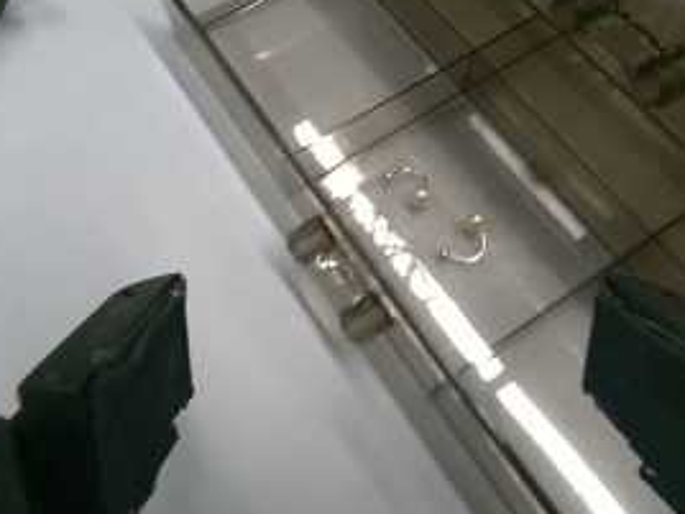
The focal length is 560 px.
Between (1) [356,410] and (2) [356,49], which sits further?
(2) [356,49]

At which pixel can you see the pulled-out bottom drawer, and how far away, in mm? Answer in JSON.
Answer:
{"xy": [313, 57], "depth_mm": 189}

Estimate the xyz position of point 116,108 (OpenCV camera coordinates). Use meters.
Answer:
(-0.074, -0.048, 0.182)

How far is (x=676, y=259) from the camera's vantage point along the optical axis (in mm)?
157

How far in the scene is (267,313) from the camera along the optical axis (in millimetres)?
153

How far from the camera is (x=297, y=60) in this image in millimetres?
188

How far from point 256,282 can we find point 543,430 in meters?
0.085

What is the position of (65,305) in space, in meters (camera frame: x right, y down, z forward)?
(-0.077, 0.014, 0.154)

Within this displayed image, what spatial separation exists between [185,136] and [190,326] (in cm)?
6.3

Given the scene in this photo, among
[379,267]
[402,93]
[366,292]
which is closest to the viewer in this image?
[366,292]

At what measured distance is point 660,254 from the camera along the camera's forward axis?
0.157 meters

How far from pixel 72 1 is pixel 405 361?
0.569 ft

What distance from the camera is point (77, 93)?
185mm

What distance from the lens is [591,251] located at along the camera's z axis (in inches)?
6.25

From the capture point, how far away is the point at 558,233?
0.161m

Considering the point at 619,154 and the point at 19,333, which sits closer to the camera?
the point at 19,333

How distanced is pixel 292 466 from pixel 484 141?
0.111 metres

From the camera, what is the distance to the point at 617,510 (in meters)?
0.133
